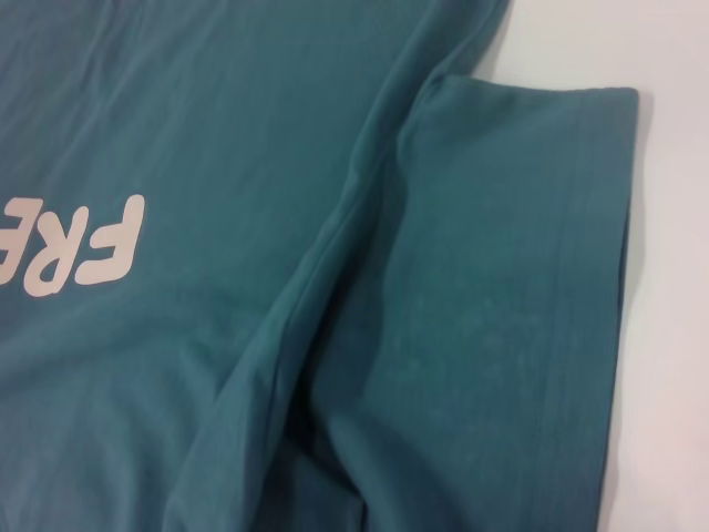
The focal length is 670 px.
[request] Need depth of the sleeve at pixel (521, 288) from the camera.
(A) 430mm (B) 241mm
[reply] B
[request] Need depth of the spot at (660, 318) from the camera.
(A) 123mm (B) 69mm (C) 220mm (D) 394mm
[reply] C
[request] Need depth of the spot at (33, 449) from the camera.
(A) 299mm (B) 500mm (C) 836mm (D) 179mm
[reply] A
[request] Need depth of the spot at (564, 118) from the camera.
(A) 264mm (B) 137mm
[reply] A
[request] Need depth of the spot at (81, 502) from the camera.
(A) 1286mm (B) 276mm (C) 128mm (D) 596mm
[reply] B
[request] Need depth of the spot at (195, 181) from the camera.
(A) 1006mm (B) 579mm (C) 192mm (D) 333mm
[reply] D
